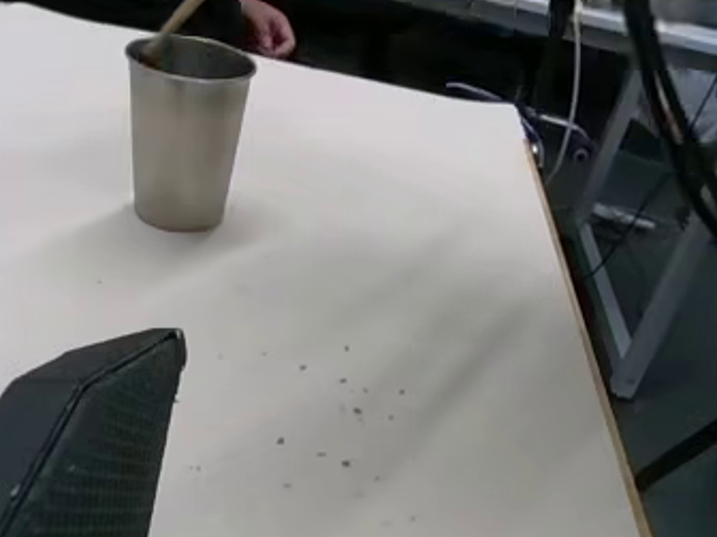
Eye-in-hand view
Is point [344, 531] less than 0.4 metres away from where the picture was taken? -> Yes
Compute the norm of the vector from point [400, 450] to point [344, 531]. Round it. -> The distance separating point [400, 450] and point [344, 531] is roughly 0.05 metres.
Please report the distance between the lens and point [532, 335]. Round it. -> Point [532, 335] sits 0.43 metres from the camera.
Which is the far one, point [310, 405] or point [455, 254]? -> Measured from the camera, the farther of point [310, 405] and point [455, 254] is point [455, 254].
How far is point [400, 450] from me, looking through this camera? Round it. -> From where the picture was taken, point [400, 450] is about 0.33 metres away.
How far would I have to move to get from point [310, 405] to point [528, 192] in a straight line? Round it. -> In the real scene, point [310, 405] and point [528, 192] are separated by 0.30 metres, point to point.
